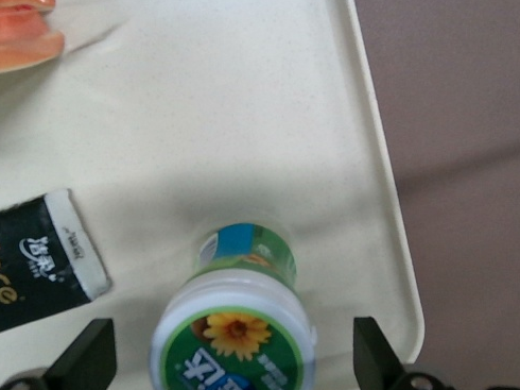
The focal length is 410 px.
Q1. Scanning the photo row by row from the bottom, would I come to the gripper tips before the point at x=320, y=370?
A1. no

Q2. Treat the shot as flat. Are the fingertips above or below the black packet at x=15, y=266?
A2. below

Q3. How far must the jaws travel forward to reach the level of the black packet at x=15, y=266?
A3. 28 mm

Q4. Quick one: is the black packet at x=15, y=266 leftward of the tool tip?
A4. yes

